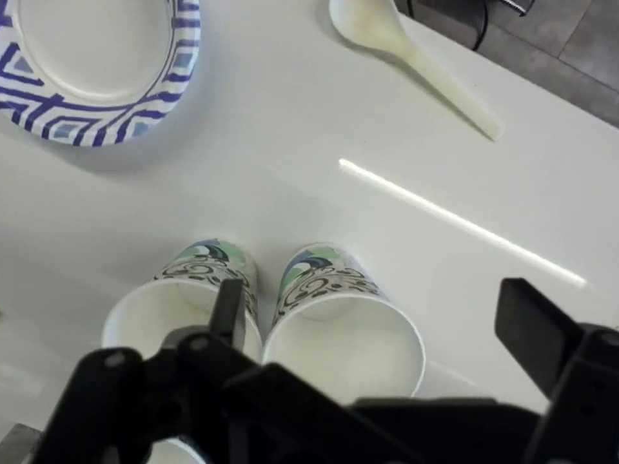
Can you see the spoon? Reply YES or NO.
YES.
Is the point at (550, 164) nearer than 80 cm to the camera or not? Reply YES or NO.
YES.
